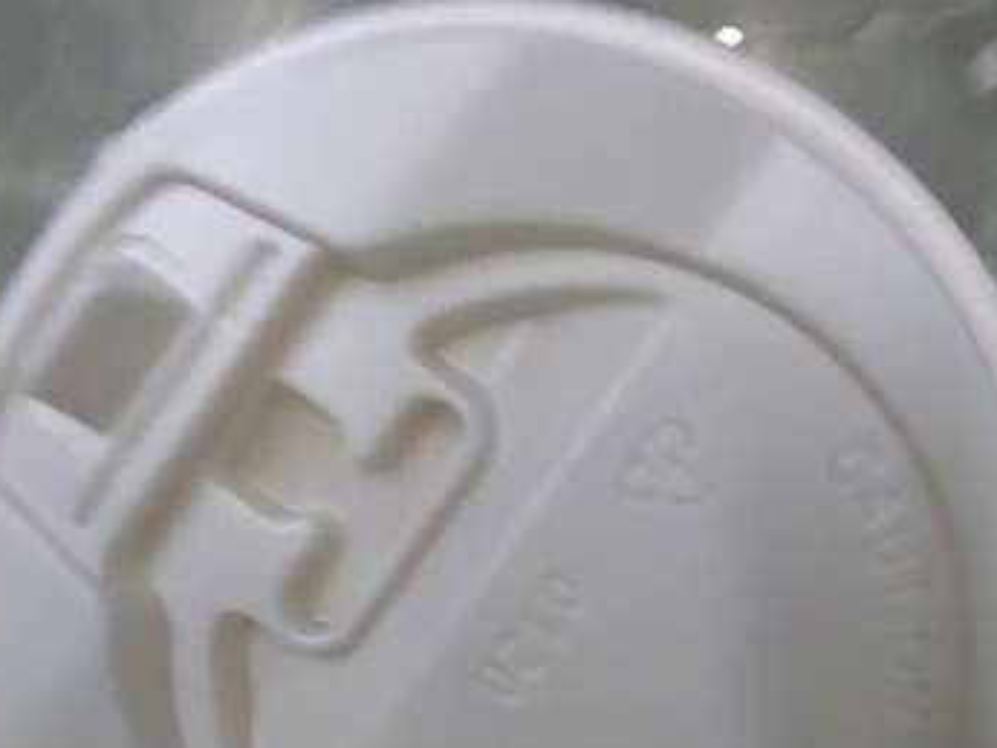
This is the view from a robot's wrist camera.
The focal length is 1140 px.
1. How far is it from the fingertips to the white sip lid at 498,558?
0.076m
